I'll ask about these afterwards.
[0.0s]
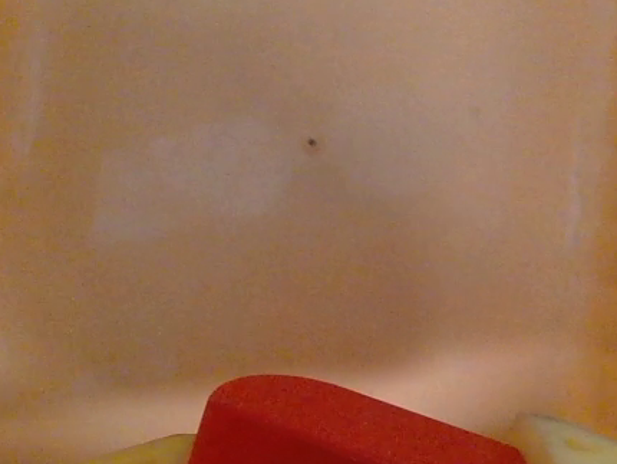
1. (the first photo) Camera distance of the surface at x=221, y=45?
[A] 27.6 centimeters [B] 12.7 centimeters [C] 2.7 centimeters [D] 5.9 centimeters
B
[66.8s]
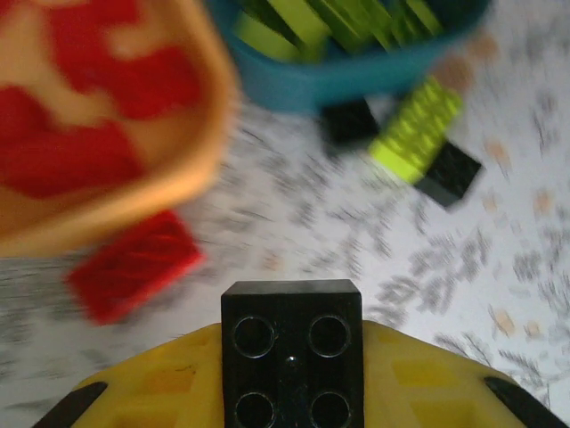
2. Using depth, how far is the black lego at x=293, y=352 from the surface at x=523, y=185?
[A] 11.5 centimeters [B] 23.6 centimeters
B
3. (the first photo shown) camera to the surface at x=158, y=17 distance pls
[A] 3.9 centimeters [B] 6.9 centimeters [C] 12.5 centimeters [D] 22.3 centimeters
C
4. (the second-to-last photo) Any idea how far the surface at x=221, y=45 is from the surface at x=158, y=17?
1.4 centimeters
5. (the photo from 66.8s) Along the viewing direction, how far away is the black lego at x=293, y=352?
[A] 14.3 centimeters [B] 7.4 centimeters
B
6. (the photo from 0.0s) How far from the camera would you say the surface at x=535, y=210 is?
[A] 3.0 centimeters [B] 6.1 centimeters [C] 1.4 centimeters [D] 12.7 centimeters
D
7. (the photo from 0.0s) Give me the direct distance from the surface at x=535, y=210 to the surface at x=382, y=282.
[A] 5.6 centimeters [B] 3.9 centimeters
B
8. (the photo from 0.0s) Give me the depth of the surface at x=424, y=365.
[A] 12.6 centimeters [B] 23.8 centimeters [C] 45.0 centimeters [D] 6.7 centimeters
A
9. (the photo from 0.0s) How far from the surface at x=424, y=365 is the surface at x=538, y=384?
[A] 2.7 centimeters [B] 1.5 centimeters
A
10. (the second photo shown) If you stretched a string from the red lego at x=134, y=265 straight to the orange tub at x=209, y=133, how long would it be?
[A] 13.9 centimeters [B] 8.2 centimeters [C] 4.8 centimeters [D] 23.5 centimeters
B
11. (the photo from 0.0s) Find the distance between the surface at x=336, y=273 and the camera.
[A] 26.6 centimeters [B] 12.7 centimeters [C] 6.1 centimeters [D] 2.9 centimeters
B
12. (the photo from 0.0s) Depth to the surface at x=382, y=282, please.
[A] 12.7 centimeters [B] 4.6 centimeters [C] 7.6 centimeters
A
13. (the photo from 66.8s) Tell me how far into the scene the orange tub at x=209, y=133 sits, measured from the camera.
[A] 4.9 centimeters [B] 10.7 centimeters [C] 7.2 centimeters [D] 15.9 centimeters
D
